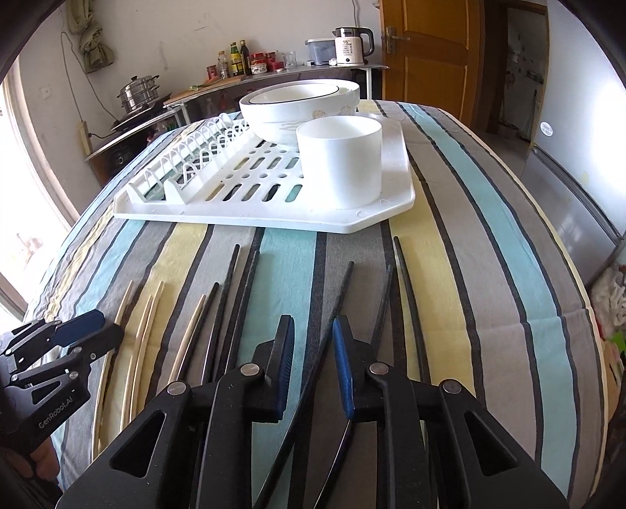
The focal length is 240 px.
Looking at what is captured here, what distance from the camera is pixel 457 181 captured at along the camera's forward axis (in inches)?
8.99

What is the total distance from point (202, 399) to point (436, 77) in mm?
1777

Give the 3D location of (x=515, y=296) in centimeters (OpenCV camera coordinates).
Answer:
(15.8, 2.6, 13.4)

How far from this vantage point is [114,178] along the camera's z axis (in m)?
0.383

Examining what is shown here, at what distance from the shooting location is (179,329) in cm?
14.9

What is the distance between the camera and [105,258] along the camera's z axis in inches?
8.21

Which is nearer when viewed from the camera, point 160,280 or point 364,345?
point 364,345

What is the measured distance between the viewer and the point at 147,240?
8.45 inches

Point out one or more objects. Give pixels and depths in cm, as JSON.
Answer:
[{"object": "drying rack", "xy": [243, 213], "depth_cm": 19.9}]

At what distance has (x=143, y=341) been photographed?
141mm

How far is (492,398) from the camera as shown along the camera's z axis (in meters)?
0.097

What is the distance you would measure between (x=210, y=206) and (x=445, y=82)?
1.718 meters

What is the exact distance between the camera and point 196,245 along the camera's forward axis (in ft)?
0.654

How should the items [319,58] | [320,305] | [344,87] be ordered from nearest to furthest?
[320,305], [344,87], [319,58]

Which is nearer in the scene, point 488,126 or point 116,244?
point 116,244

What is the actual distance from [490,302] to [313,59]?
5.281 ft

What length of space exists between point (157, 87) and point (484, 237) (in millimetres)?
1671

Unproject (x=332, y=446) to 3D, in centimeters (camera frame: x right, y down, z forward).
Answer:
(1.1, 9.4, 9.8)
